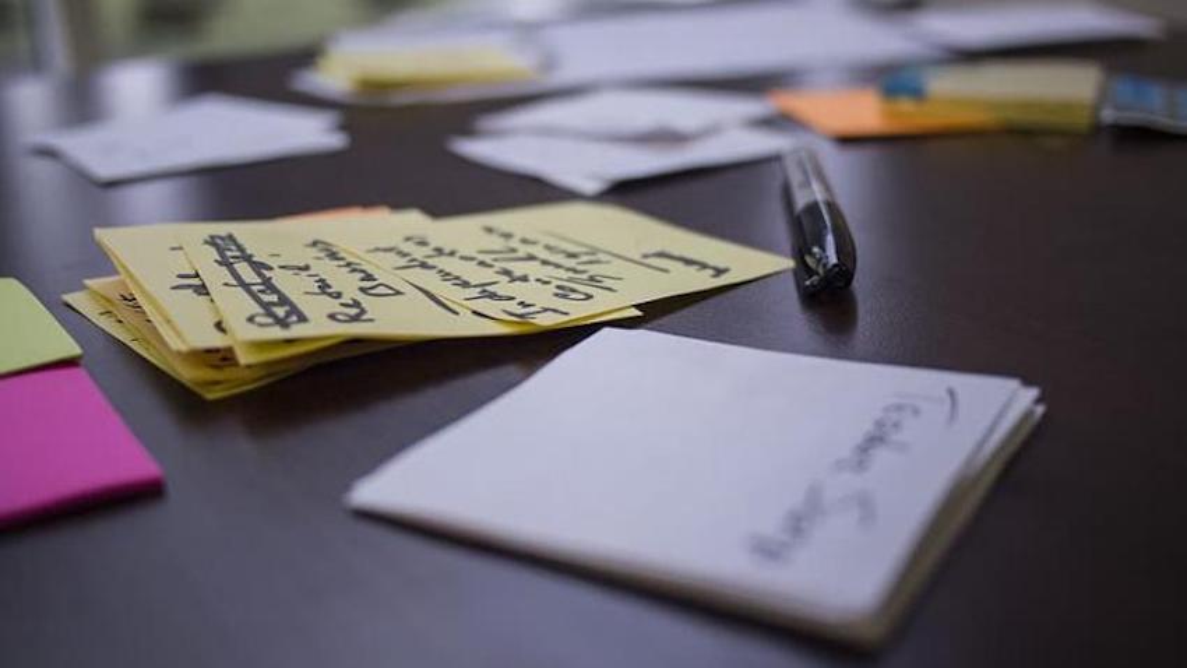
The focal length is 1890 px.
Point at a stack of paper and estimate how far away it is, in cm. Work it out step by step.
Position in the image: (383, 281)
Opposite edges: (76, 309), (785, 259)
Span in the image = √((785 - 76)² + (309 - 259)²) = 711 px
Actual span ≈ 15.0 cm
Depth = focal length · actual span / span in the image = 1890 · 15.0 / 711 = 39.9 cm
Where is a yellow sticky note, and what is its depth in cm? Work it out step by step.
Position in the image: (556, 260)
Opposite edges: (338, 239), (791, 264)
Span in the image = √((791 - 338)² + (264 - 239)²) = 454 px
Actual span ≈ 10.1 cm
Depth = focal length · actual span / span in the image = 1890 · 10.1 / 454 = 42.0 cm
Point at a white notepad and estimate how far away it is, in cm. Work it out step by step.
Position in the image: (724, 474)
Opposite edges: (360, 480), (992, 474)
Span in the image = √((992 - 360)² + (480 - 474)²) = 632 px
Actual span ≈ 10.7 cm
Depth = focal length · actual span / span in the image = 1890 · 10.7 / 632 = 32.0 cm
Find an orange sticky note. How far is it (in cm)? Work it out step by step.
Position in the image: (867, 116)
Opposite edges: (772, 102), (999, 127)
Span in the image = √((999 - 772)² + (127 - 102)²) = 228 px
Actual span ≈ 7.0 cm
Depth = focal length · actual span / span in the image = 1890 · 7.0 / 228 = 58.0 cm
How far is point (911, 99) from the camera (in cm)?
58.9
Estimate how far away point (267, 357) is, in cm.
35.9
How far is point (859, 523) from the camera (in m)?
0.305
